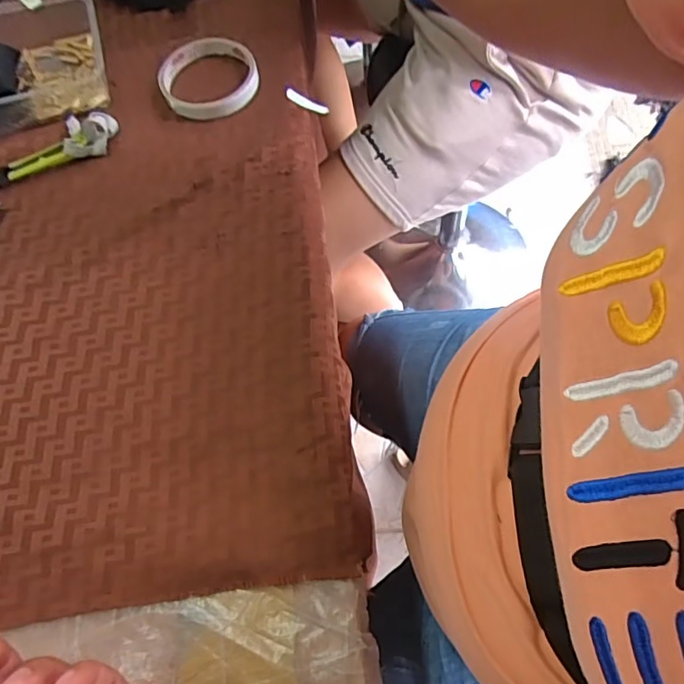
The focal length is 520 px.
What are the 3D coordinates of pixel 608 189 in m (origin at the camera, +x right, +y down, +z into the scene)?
(0.108, -0.060, 0.207)

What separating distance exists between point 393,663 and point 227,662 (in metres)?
0.16

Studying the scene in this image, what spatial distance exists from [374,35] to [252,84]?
49.7 cm

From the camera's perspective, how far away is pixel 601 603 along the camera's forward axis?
0.16 metres

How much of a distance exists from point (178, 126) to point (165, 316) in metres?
0.19

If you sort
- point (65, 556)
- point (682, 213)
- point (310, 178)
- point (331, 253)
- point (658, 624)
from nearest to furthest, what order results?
point (658, 624)
point (682, 213)
point (65, 556)
point (310, 178)
point (331, 253)

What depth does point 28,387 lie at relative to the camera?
1.265 ft

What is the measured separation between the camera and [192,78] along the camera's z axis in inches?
20.76

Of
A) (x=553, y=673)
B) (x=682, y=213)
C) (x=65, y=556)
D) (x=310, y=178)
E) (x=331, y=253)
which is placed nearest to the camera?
(x=682, y=213)

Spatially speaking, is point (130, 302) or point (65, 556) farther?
point (130, 302)

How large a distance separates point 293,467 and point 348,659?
12.0 centimetres

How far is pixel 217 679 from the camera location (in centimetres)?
28.7

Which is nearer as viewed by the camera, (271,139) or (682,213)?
(682,213)

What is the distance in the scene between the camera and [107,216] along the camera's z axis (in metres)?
0.45

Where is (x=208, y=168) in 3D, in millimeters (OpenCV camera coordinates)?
(-105, -137, 455)

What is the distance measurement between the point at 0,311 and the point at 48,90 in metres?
0.23

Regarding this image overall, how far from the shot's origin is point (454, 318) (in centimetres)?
55.4

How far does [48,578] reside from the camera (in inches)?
12.49

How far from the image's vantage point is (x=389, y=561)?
91.2 cm

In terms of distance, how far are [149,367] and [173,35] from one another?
34.8 centimetres

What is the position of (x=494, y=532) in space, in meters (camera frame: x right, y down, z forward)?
(0.079, 0.099, 0.250)

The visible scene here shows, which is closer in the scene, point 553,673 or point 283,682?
point 553,673

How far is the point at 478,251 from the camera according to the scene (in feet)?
4.14
